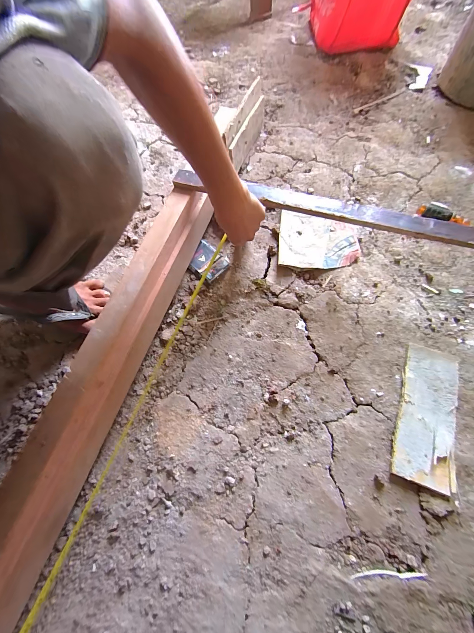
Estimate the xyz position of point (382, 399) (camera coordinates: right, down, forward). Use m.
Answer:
(0.254, 0.146, 0.438)

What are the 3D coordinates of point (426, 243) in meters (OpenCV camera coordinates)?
(0.420, -0.162, 0.555)

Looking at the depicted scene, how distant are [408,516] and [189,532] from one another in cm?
33.0

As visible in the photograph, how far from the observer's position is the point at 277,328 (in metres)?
0.505

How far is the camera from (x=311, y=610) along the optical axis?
34.1 centimetres

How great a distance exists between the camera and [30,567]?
1.121ft

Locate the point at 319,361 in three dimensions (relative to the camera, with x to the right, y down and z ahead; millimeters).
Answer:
(157, 86, 478)

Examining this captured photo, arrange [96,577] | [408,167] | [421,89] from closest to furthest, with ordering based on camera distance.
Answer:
1. [96,577]
2. [408,167]
3. [421,89]

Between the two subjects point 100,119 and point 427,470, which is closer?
point 100,119

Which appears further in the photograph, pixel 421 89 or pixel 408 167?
pixel 421 89

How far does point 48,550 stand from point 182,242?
1.749ft

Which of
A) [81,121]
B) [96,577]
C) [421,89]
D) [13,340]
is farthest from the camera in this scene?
[421,89]

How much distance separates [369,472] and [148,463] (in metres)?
0.361

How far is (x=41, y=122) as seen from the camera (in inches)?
5.33

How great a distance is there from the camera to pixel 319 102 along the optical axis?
804 mm

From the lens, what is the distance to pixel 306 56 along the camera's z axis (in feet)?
2.942

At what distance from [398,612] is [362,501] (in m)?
0.125

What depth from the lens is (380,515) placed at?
37.2 cm

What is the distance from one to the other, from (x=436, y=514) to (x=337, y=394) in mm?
202

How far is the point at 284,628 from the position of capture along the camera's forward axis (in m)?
0.336

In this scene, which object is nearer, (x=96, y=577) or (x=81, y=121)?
(x=81, y=121)

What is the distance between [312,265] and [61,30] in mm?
475

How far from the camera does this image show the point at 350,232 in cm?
57.2
